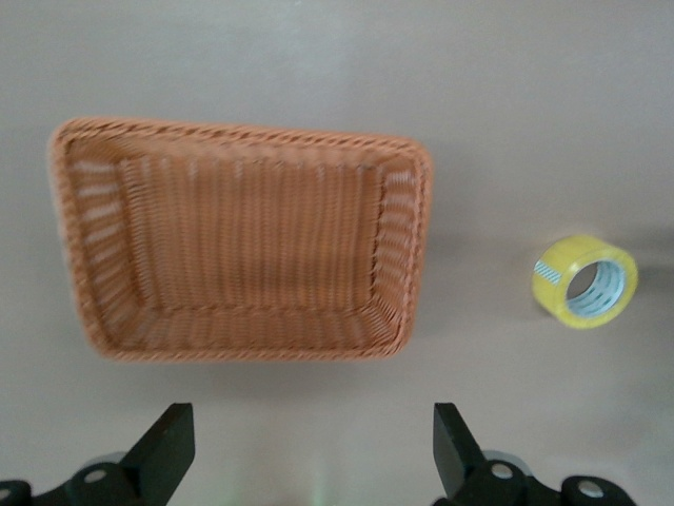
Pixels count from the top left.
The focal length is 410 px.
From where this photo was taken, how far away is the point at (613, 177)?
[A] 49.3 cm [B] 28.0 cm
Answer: [A]
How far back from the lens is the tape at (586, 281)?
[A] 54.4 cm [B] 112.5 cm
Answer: [A]
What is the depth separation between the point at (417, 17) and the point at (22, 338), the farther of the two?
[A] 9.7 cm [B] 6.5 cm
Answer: [B]
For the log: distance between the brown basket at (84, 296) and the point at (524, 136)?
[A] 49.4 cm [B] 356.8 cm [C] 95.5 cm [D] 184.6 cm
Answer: [A]
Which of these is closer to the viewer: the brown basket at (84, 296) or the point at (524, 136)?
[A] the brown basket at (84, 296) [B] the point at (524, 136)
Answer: [A]
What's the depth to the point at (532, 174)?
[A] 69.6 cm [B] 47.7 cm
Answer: [B]
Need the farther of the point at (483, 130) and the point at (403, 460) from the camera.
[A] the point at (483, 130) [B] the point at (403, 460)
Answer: [B]
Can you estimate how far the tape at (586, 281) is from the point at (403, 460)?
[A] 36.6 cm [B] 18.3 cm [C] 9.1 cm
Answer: [A]
